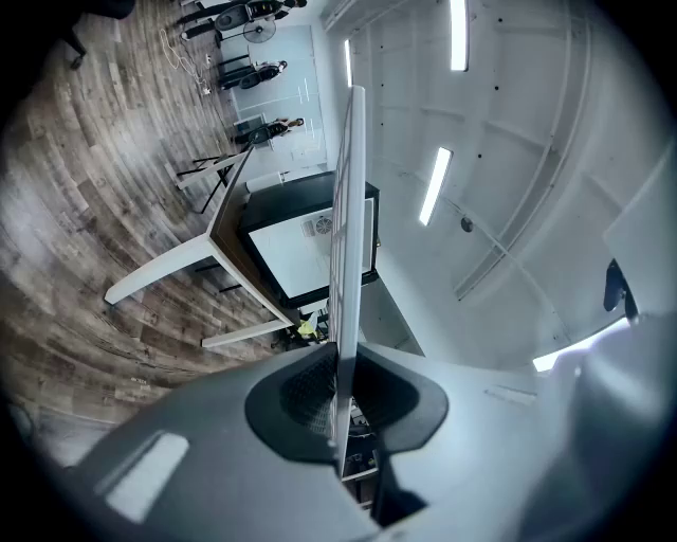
1. How much deeper does the point at (275, 125) sit in the image than the point at (462, 341)?
A. 0.5 m
B. 0.7 m
C. 1.0 m
D. 0.4 m
A.
2. Is the point at (223, 307) nearer the camera than the point at (279, 158) is?
A. Yes
B. No
A.
3. Which is farther away in this picture, the point at (272, 165) or the point at (397, 150)?
A. the point at (272, 165)
B. the point at (397, 150)
A.
4. What's the depth of the point at (203, 348) in this frame?
A. 1.9 m
B. 0.8 m
C. 1.2 m
D. 2.8 m
B.
5. Between the point at (397, 150) and the point at (279, 158), how far is it?
A. 9.4 m
B. 2.8 m
C. 4.2 m
D. 6.3 m
B.
6. If I drew a straight line from the point at (275, 125) to the point at (462, 341), how long would it be?
A. 5.9 m
B. 3.8 m
A.
